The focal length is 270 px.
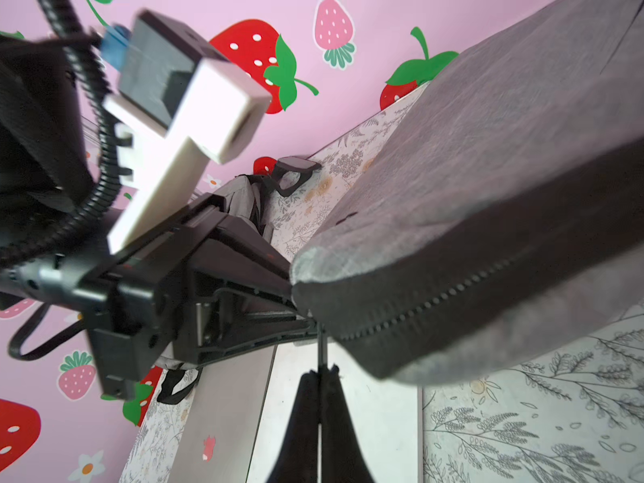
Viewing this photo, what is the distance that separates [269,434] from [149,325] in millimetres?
291

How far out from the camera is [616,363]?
0.174 metres

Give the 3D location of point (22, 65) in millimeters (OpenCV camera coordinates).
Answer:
(-123, -67, 107)

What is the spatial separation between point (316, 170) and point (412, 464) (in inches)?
18.72

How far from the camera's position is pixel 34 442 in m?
0.562

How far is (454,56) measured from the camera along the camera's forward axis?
426 mm

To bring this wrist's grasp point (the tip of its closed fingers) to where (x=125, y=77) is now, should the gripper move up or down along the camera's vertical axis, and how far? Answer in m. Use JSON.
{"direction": "up", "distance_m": 0.103}

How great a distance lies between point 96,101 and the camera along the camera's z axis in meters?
0.110

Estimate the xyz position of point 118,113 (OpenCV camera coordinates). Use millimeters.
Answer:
(-75, -44, 98)

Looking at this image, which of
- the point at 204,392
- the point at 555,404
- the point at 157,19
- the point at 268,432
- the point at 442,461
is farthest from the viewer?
the point at 204,392

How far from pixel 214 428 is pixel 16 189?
1.336 feet

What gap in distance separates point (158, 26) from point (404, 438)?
29.3 centimetres

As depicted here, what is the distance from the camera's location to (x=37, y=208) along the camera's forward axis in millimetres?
133

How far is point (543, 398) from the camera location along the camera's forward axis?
18.9 cm

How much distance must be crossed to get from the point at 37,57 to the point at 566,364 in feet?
1.085

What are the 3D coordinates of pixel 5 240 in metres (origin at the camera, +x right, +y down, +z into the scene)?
(-0.148, 0.000, 0.124)

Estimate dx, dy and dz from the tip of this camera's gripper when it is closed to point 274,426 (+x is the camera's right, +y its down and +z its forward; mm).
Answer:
(-57, 160, 234)

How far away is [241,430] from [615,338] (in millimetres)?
398

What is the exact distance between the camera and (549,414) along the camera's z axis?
185 millimetres

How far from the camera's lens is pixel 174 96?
3.68 inches

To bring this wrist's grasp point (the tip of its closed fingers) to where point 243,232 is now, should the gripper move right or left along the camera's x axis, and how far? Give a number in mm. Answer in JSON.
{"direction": "left", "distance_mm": 43}

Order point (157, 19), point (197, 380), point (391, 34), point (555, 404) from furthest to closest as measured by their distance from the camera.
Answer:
point (197, 380) > point (391, 34) > point (555, 404) > point (157, 19)

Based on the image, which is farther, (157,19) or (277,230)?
(277,230)

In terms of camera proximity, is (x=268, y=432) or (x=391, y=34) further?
(x=391, y=34)

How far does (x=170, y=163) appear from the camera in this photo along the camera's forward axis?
0.339 ft

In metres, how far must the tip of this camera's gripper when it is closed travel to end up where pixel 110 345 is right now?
0.083
